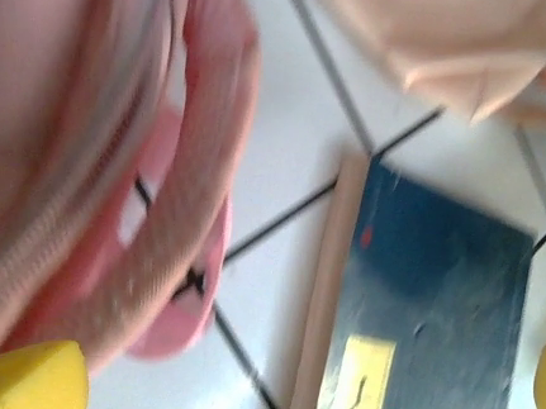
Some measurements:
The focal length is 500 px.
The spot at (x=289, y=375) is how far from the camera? 20.9 centimeters.
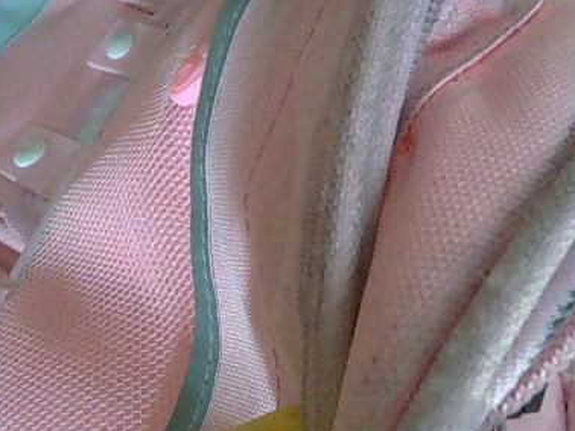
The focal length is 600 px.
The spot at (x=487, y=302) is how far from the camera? 6.4 centimeters.
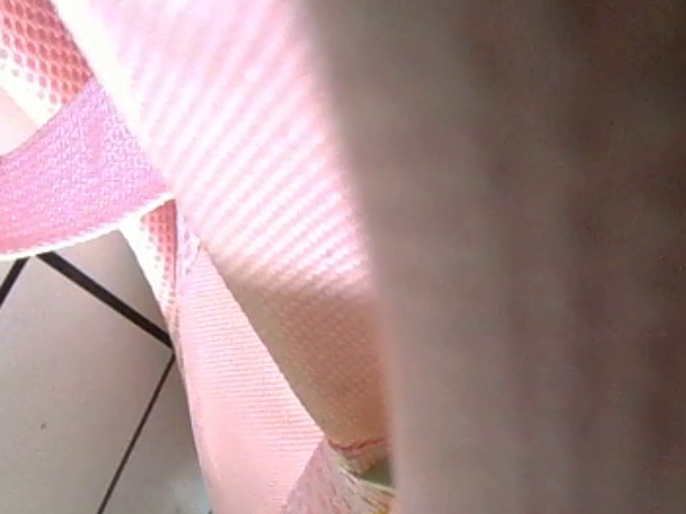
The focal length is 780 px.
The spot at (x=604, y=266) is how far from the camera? 4.4 centimeters.
